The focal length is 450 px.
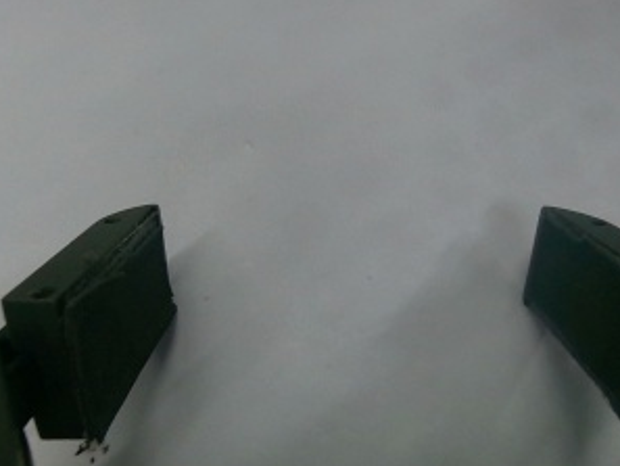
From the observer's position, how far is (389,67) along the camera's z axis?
13.2cm

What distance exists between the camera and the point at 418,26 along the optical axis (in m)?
0.139

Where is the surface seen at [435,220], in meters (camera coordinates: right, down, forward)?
(0.031, -0.003, 0.110)

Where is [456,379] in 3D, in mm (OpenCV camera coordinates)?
(31, 31, 94)

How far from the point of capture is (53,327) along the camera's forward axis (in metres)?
0.060

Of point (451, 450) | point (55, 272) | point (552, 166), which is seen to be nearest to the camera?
point (55, 272)

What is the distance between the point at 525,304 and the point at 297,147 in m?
0.067

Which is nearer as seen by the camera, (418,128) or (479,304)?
(479,304)

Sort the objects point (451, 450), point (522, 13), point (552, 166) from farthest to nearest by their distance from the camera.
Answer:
point (522, 13)
point (552, 166)
point (451, 450)

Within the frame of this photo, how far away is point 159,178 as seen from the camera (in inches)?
4.58

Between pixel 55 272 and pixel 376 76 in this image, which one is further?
pixel 376 76

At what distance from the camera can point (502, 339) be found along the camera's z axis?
9.8 centimetres

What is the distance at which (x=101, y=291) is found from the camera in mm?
68

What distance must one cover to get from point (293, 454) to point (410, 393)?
2.7 centimetres

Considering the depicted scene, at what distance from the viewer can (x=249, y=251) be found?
4.23 inches

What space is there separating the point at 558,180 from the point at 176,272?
98 millimetres

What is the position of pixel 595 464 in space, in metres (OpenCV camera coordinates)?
(0.057, 0.046, 0.087)

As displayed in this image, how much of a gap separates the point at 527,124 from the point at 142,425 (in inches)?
4.72

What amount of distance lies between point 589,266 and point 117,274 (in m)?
0.077

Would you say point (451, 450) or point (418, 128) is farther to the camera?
point (418, 128)

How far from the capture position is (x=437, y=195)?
0.113 metres

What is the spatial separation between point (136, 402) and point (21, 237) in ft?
0.165

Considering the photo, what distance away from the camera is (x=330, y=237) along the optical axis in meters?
0.109
